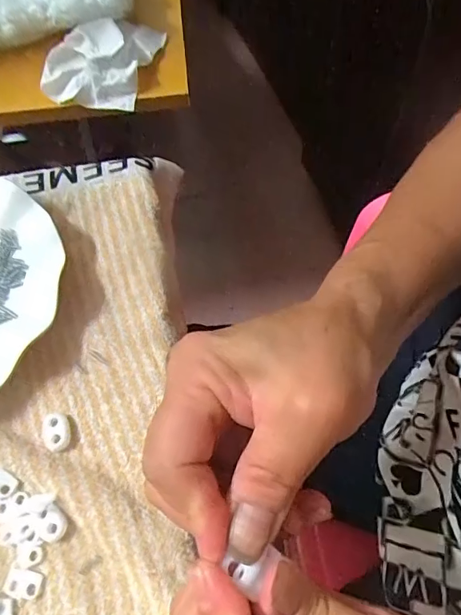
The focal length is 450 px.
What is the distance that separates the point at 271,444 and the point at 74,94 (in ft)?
1.22

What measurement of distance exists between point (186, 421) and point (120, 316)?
0.17m

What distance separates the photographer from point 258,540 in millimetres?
151

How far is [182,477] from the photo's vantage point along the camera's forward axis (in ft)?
0.49

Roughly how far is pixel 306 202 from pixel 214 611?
0.75 meters

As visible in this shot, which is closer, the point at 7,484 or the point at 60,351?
the point at 7,484

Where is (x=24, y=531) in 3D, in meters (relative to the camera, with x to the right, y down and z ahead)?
(-0.113, 0.122, 0.248)

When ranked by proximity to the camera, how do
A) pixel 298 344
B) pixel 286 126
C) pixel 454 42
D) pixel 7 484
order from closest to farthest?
1. pixel 298 344
2. pixel 7 484
3. pixel 454 42
4. pixel 286 126

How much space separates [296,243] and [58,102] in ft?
1.83

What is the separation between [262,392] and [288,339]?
0.067 feet

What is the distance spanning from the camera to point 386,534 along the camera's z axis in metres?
0.28

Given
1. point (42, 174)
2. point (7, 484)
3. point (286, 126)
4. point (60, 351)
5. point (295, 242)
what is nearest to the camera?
point (7, 484)

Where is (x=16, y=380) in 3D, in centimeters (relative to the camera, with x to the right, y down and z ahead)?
(-13.6, 4.7, 28.9)

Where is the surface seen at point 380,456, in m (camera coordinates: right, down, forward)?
(0.098, 0.097, 0.295)

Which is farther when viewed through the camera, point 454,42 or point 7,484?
point 454,42

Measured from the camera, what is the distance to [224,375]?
6.30 inches

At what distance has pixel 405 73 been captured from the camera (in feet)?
1.66

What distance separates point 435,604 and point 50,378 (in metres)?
0.26

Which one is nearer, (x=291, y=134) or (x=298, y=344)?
(x=298, y=344)

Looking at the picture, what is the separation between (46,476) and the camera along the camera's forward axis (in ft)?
0.84

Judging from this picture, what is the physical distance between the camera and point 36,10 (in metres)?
0.41

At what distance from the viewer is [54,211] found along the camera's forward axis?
348 millimetres

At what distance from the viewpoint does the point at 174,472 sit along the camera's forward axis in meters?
0.15
